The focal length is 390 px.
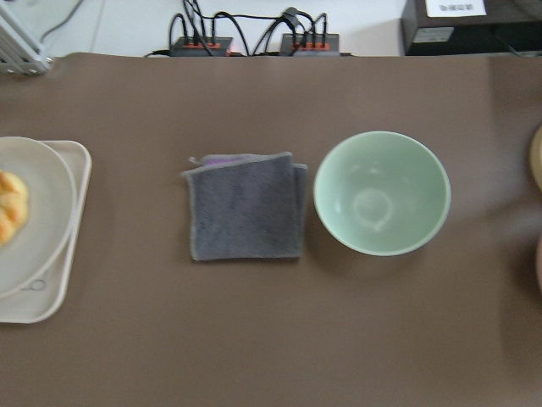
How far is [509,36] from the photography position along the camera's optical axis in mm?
569

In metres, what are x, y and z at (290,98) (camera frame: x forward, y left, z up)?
(0.513, -0.024, 0.135)

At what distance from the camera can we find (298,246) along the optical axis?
44.0 cm

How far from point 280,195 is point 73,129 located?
0.985 ft

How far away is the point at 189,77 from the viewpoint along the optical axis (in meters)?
0.538

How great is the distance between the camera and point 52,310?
1.457ft

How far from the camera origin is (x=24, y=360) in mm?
439

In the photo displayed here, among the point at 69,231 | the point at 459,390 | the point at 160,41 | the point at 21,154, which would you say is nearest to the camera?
the point at 459,390

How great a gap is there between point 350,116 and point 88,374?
0.427 m

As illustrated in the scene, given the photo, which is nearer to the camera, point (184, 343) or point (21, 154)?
point (184, 343)

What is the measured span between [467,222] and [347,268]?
14.3cm

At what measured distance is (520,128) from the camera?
1.530 ft

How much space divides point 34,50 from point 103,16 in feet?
0.853

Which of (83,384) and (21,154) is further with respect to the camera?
(21,154)

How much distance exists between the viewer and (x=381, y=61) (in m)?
0.517

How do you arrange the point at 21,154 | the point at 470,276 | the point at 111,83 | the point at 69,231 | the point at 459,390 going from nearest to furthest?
the point at 459,390
the point at 470,276
the point at 69,231
the point at 21,154
the point at 111,83

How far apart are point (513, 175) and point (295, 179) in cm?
25.0

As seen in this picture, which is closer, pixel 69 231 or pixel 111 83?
pixel 69 231

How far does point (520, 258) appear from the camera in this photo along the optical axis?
0.420 meters

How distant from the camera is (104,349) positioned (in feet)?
1.426

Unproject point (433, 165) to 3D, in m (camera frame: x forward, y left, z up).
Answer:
(0.414, -0.170, 0.039)

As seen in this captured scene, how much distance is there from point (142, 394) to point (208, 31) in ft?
1.906

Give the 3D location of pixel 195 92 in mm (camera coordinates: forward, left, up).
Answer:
(529, 104, 148)
